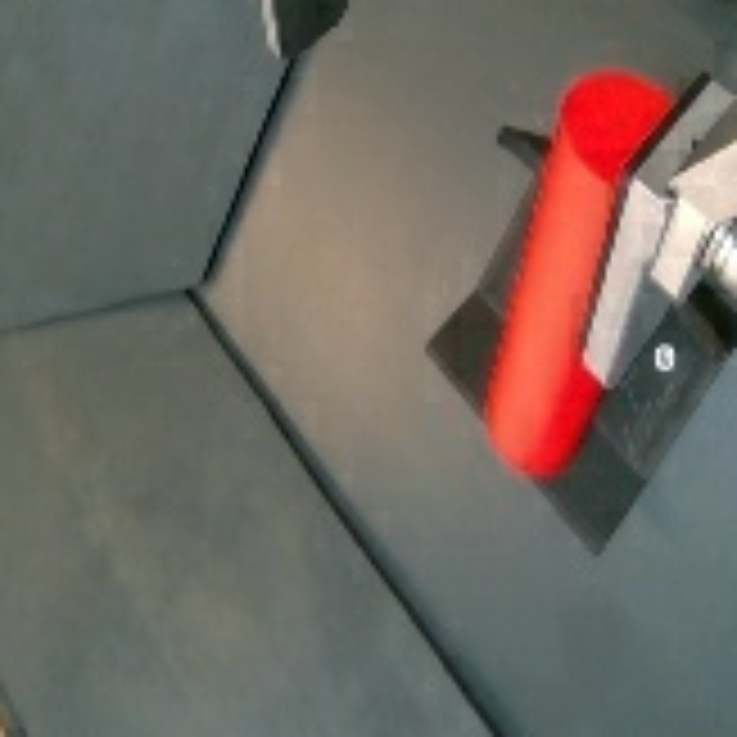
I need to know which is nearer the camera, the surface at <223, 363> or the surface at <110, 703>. surface at <110, 703>
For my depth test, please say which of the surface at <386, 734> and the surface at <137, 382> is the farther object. surface at <137, 382>
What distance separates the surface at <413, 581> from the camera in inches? 17.7
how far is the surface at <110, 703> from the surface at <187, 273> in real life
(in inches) 8.4
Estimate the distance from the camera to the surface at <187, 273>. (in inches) 20.2
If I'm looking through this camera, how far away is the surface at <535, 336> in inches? 11.5
